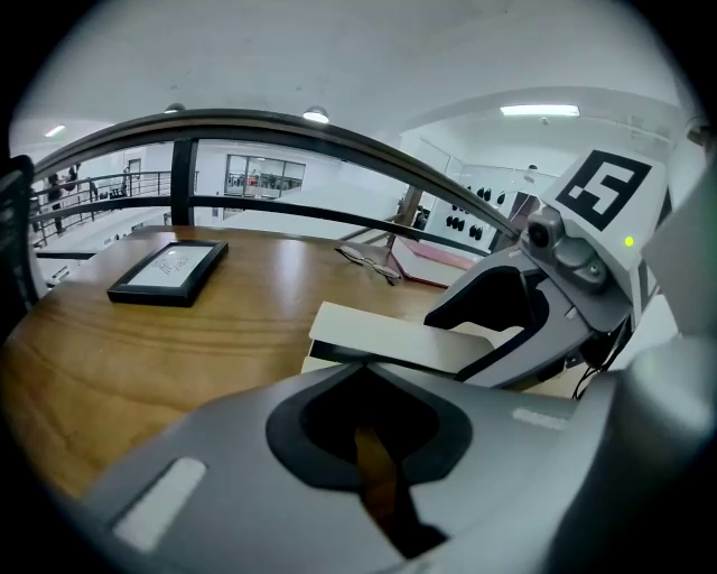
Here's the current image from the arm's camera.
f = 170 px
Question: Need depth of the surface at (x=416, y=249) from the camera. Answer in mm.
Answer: 335

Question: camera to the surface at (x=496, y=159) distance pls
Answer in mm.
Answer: 2275

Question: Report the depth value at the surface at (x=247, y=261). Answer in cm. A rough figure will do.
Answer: 22

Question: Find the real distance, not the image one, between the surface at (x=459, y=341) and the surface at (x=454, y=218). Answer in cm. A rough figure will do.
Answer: 408

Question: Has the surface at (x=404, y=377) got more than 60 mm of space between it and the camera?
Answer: Yep.

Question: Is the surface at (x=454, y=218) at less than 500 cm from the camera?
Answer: Yep.

